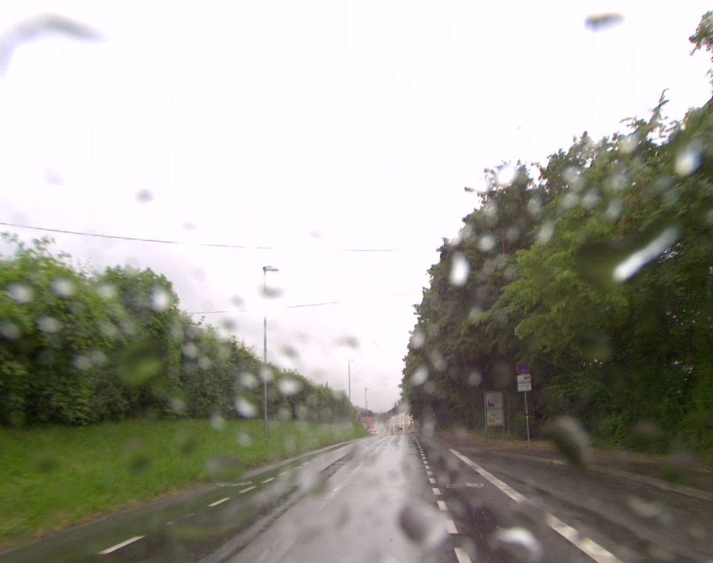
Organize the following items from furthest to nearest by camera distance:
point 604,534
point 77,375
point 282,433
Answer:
point 282,433 > point 77,375 > point 604,534

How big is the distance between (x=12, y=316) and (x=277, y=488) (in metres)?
5.98

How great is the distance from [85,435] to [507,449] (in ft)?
48.8

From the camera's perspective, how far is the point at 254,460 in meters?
19.0

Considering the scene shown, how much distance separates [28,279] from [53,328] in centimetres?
117

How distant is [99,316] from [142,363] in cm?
393

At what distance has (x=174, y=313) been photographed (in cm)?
1786

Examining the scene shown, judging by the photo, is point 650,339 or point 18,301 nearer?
point 18,301

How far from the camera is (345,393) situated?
245 feet

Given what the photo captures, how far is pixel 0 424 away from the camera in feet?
38.1

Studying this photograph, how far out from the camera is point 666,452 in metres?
15.5

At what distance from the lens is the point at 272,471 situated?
810 inches

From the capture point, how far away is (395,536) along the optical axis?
22.8 ft

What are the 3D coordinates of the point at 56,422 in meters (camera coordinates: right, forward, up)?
(-6.65, 13.32, -3.13)

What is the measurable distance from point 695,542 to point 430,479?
25.6 ft

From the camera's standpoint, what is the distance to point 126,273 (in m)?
17.1

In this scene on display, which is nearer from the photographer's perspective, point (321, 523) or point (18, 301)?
point (321, 523)

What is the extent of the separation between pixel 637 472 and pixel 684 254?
15.3ft

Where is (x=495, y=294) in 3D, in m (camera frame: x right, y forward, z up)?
(5.81, 25.13, -0.61)

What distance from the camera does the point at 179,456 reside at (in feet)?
48.5

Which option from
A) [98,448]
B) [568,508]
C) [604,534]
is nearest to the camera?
[604,534]

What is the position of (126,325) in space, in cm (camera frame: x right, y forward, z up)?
(-594, 1597, -120)

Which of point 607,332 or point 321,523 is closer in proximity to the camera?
point 321,523
